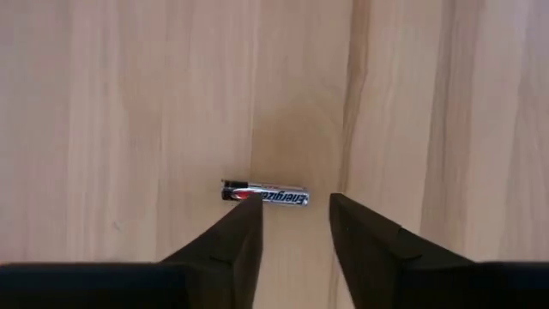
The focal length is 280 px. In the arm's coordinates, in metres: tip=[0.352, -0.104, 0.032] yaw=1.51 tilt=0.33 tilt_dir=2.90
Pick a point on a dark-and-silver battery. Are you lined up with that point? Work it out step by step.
Dark-and-silver battery: pixel (279, 194)
Where the gripper would land: (293, 194)
Offset right in the image ≈ -0.008 m
Offset up in the image ≈ 0.001 m
Image right, in the arm's axes = (cos(yaw), sin(yaw)) = (cos(1.51), sin(1.51)) = (0.061, 0.998)
Image up, in the arm's axes = (-sin(yaw), cos(yaw)) = (-0.998, 0.061)
Move = offset right × image right + offset up × image up = -0.008 × (0.061, 0.998) + 0.001 × (-0.998, 0.061) = (-0.001, -0.008) m
Goal = tip + move = (0.352, -0.104) + (-0.001, -0.008) = (0.351, -0.112) m
Length of the move = √((-0.001)² + (-0.008)²) = 0.008 m
Lined up (within 0.02 m)? 0.008 < 0.02, so yes
